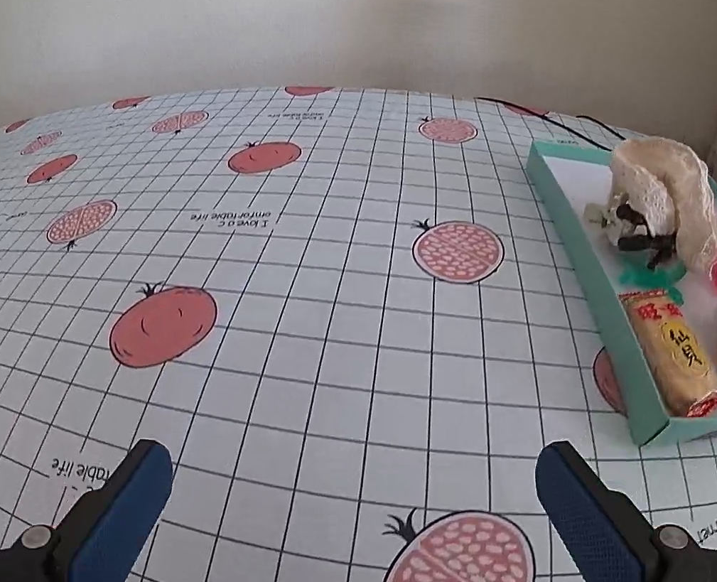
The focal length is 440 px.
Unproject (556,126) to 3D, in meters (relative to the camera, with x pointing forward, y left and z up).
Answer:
(0.485, -0.249, 0.212)

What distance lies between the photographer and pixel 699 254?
22.6 centimetres

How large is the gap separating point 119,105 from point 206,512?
64.5cm

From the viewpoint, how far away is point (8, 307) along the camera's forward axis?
10.16 inches

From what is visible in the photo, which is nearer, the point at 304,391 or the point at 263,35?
the point at 304,391

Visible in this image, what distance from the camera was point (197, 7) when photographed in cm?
54.8

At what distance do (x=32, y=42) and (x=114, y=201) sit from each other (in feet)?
2.091

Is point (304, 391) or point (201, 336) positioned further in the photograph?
point (201, 336)

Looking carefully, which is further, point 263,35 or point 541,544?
point 263,35

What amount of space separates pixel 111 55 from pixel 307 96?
1.363 ft

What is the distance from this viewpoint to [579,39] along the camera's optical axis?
496mm

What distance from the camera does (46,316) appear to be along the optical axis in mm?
252

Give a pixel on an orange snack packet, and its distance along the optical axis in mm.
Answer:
(677, 354), 194 mm

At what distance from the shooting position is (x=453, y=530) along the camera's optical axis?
0.534 feet

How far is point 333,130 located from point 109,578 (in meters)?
0.447

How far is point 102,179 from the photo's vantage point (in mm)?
392

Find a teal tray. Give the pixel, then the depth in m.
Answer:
[578, 244], 0.278 m

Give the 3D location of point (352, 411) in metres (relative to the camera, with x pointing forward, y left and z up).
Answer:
(0.207, 0.003, -0.059)

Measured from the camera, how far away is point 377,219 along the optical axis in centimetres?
32.2
